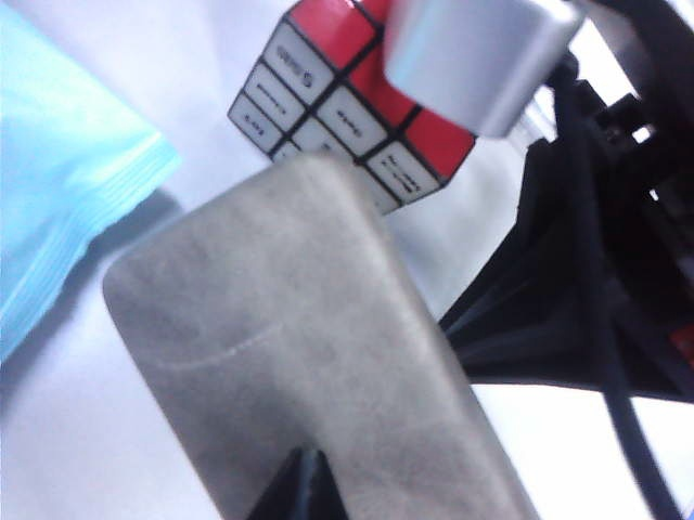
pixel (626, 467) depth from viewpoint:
22.2 centimeters
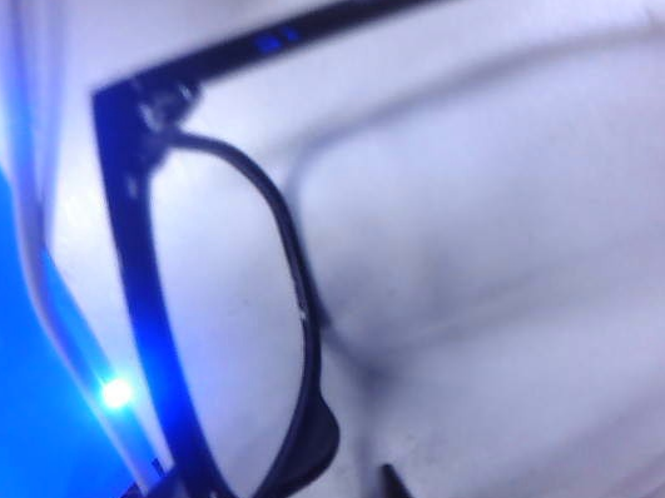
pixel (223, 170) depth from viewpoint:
12.4 centimeters
